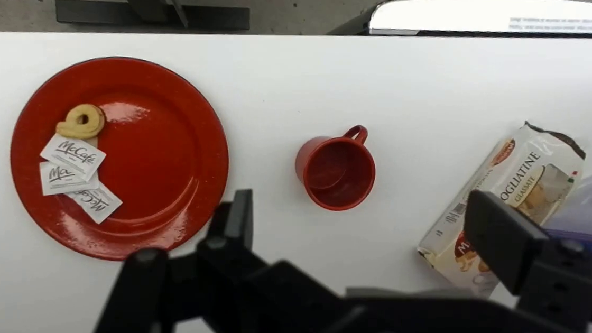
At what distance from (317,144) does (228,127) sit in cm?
12.7

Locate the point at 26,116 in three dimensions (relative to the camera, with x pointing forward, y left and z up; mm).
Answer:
(455, 324, 61)

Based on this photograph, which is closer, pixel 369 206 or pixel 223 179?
pixel 223 179

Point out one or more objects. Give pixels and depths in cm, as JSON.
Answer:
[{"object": "red plate", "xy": [163, 146], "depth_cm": 50.3}, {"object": "red cup", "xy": [340, 176], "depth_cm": 55.1}, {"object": "pastry package", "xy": [521, 174], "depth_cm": 52.5}]

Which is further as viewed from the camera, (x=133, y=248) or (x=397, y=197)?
(x=397, y=197)

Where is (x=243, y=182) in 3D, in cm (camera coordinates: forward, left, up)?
(53.5, 7.3, -2.2)

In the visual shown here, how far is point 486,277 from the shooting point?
0.538 m

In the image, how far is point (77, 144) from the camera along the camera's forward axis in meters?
0.474

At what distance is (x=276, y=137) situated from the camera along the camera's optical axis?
535 mm

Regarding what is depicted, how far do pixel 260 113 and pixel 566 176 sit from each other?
406 millimetres

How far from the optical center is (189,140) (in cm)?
50.8

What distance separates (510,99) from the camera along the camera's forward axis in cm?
59.9

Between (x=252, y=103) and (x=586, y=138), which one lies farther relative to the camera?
(x=586, y=138)

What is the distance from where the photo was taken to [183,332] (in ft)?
1.793

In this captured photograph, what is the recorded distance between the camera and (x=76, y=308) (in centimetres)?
51.7

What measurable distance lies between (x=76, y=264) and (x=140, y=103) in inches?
9.12

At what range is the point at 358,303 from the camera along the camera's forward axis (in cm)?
8.7

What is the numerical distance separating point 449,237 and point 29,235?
22.23 inches
